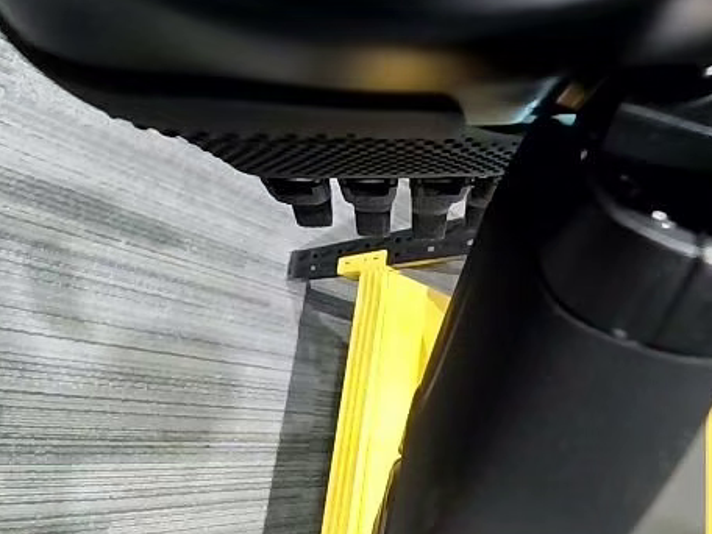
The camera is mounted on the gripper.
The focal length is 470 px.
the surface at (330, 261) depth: 66.8 cm.
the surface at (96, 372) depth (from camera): 55.1 cm.
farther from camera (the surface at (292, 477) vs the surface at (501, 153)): The surface at (292, 477).
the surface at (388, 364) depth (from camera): 58.2 cm.
